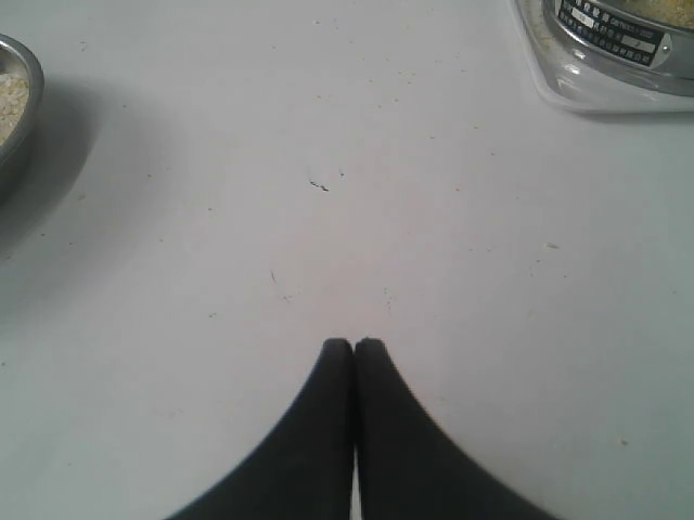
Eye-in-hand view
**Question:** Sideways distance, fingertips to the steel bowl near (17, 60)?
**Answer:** 218 millimeters left

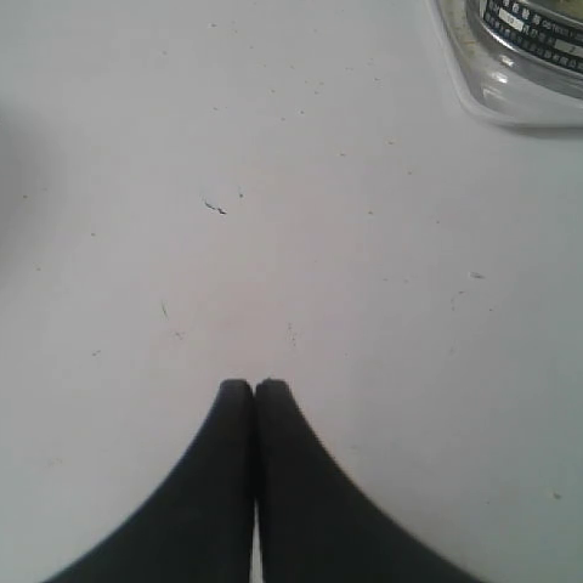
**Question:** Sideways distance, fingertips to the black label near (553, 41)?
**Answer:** 177 millimeters right

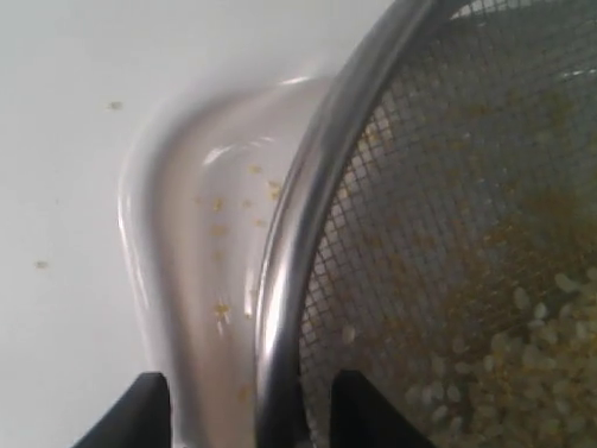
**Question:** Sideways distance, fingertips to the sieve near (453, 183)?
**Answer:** 46 millimeters right

